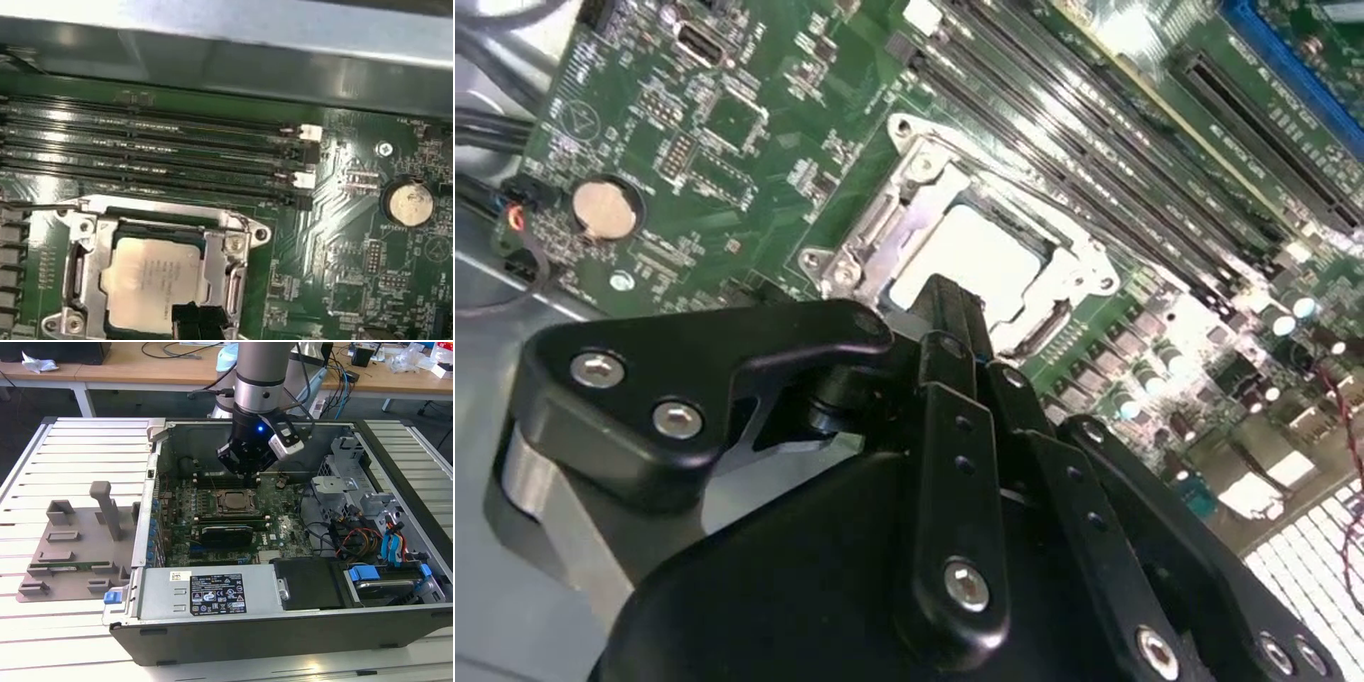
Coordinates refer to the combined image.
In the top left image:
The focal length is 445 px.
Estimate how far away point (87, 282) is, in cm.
20.7
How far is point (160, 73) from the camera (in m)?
0.179
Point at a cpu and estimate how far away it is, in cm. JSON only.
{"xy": [155, 277], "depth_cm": 20.6}
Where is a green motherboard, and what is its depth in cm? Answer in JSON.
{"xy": [352, 260], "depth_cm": 21.3}
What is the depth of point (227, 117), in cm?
20.9
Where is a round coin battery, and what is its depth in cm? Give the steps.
Pixel: (409, 203)
Opposite edges: (382, 207), (433, 199)
Size in the image = √((433 - 382)² + (207 - 199)²) = 52 px
True size ≈ 2.4 cm
Distance from the camera = focal length · true size / size in the image = 445 · 2.4 / 52 = 20.5 cm
